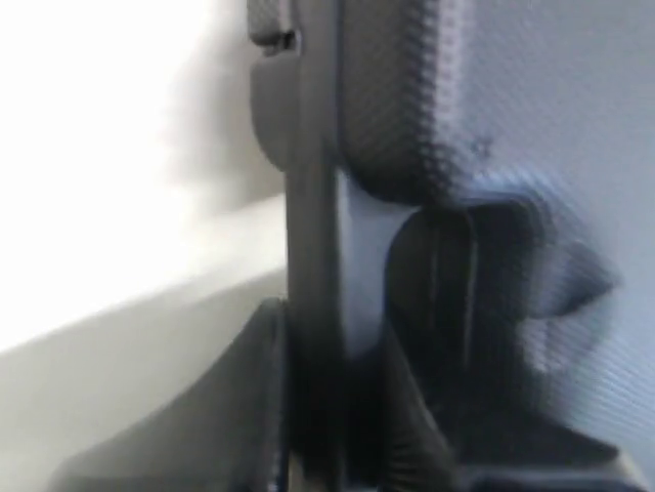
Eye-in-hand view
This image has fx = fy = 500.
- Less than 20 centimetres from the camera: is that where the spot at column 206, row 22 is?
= Yes.
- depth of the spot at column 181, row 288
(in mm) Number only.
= 138
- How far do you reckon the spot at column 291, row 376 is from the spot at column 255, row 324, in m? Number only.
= 0.012
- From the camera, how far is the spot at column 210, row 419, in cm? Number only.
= 6.8
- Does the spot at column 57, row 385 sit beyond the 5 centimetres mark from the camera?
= Yes.
